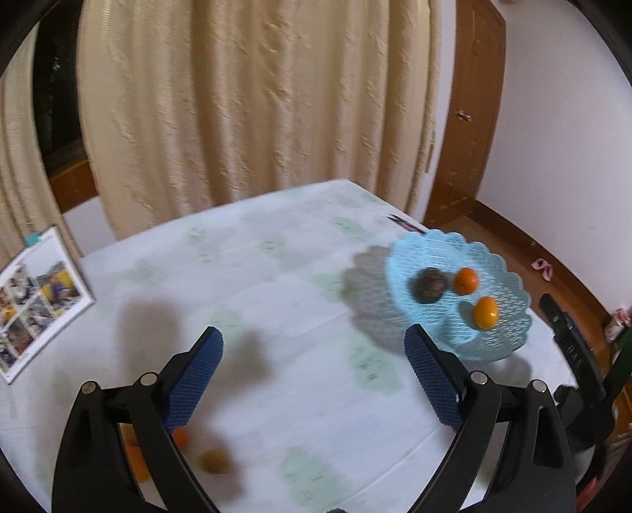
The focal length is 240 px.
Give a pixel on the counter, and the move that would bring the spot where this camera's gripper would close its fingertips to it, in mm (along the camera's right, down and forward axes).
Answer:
(276,276), offset (-51, -14, 200)

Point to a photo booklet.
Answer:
[35, 296]

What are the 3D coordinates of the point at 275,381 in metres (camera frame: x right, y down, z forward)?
(-0.039, 0.120, 0.220)

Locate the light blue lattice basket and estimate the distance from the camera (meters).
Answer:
(510, 284), 0.265 meters

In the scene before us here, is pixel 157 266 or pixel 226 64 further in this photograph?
pixel 226 64

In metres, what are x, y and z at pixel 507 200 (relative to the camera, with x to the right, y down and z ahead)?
(1.823, -0.567, 1.697)

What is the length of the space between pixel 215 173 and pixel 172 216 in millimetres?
165

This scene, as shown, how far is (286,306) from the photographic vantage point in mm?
293

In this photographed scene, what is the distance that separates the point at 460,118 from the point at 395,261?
4.993 feet

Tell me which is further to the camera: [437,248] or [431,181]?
[431,181]

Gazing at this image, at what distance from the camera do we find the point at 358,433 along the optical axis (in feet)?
0.59

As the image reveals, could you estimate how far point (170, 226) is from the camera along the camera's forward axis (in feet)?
1.26

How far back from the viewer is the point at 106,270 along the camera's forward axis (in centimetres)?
31.5

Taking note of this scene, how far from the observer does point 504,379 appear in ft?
0.66

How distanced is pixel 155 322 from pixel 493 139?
2576 mm

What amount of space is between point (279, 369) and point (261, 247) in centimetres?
20.4

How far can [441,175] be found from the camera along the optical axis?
4.577 feet

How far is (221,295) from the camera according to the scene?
0.986 ft

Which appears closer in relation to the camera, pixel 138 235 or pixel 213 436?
pixel 213 436

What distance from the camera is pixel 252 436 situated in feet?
0.57

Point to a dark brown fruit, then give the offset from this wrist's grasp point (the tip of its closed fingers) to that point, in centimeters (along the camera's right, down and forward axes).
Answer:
(429,284), offset (14.5, -0.5, 14.9)
